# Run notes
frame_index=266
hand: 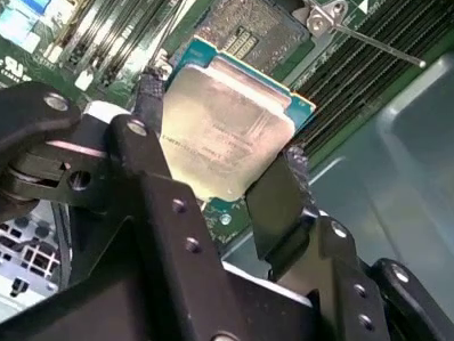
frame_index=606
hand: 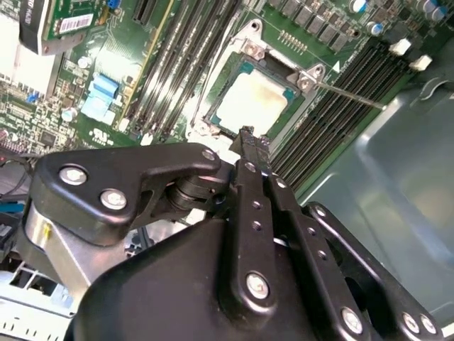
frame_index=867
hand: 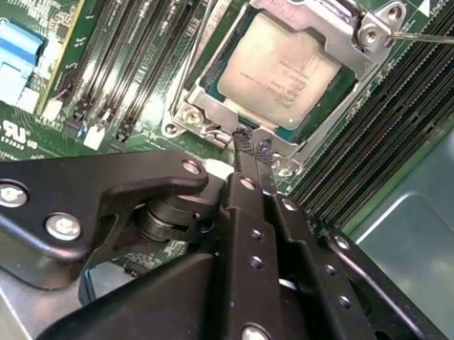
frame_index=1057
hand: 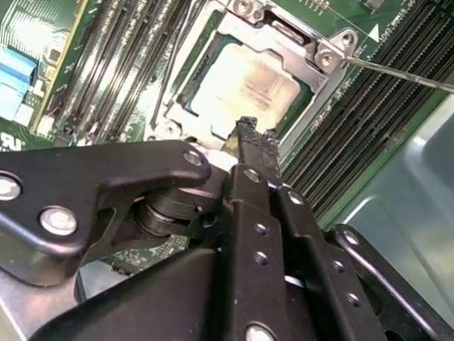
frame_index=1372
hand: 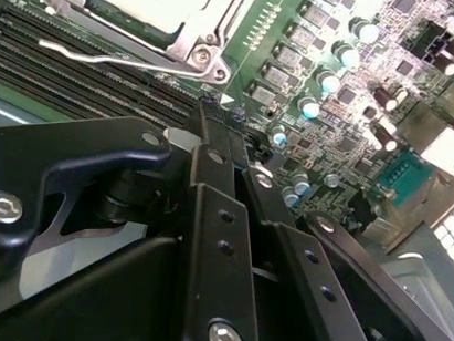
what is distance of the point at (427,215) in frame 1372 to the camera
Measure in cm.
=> approx. 21.8 cm
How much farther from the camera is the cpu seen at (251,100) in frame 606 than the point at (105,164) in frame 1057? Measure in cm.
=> 11.6 cm
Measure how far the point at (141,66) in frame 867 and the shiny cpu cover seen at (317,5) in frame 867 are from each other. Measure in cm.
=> approx. 7.7 cm
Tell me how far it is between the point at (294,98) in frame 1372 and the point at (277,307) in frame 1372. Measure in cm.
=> approx. 14.2 cm
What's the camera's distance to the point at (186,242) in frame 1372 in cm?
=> approx. 8.4 cm
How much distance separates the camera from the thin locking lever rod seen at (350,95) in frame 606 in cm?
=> approx. 20.9 cm
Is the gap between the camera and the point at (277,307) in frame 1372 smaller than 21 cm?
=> yes
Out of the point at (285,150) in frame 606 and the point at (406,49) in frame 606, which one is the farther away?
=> the point at (285,150) in frame 606
